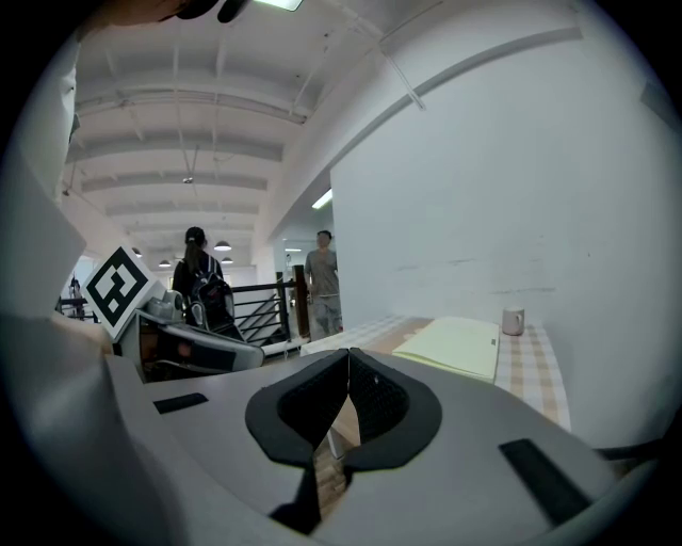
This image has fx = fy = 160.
- the point at <359, 219> vs the point at <295, 337> farther: point at <295, 337>
- camera-to-point at <425, 218> distance (centimetres): 79
- the point at <247, 179> depth estimate (centimetres): 344
- the point at <242, 222> camera distance (centimetres): 491
- viewer distance to the point at <277, 268> (centimetres): 419
